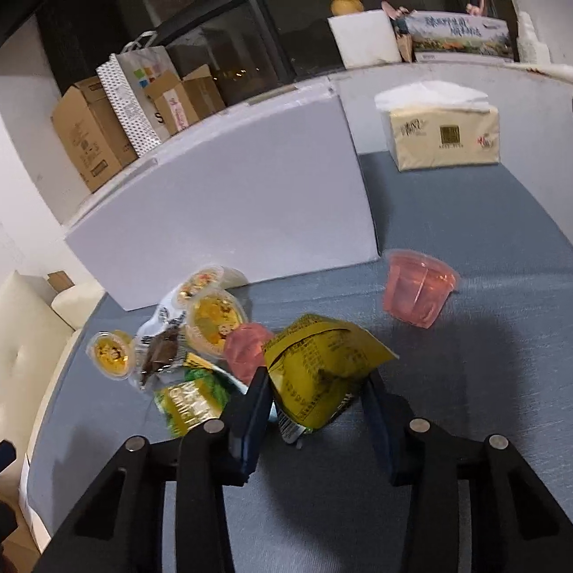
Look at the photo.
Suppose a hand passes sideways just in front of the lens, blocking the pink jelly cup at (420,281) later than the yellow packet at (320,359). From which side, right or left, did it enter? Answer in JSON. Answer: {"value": "left"}
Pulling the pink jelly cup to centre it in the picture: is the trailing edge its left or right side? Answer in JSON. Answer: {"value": "right"}
